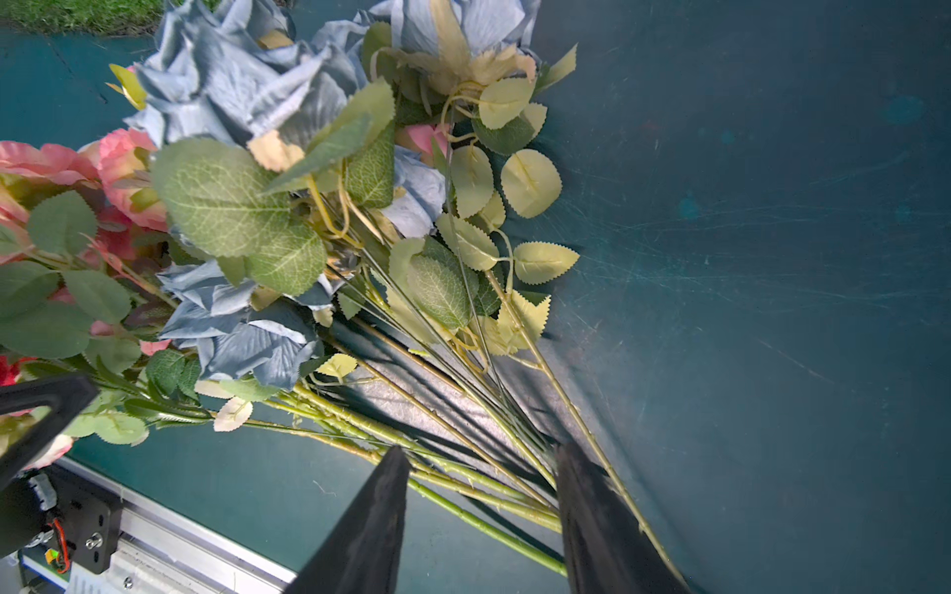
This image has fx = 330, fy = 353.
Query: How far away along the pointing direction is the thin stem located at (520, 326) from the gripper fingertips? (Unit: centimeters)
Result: 12.0 centimetres
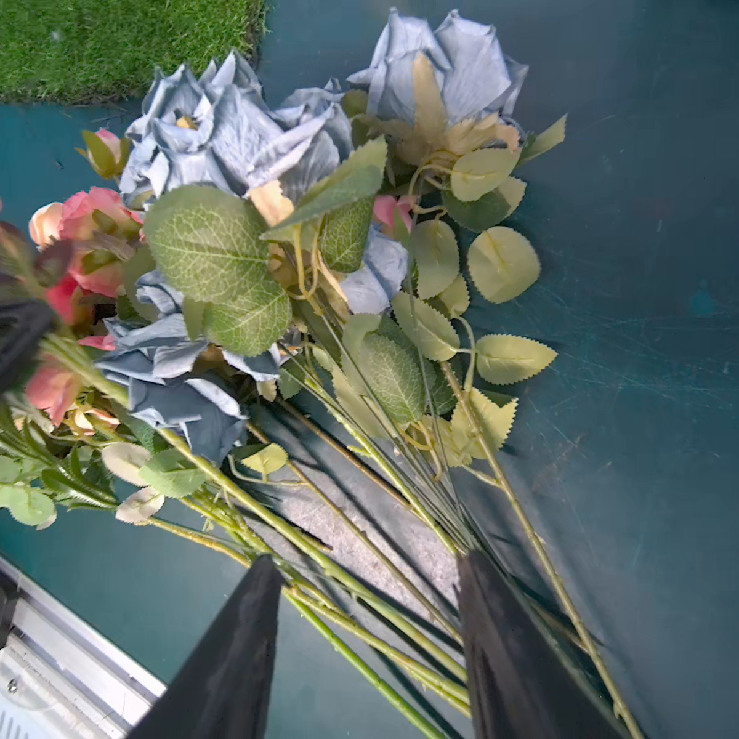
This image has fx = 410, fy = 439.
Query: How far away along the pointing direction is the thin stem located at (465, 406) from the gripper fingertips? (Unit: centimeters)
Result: 13.4 centimetres
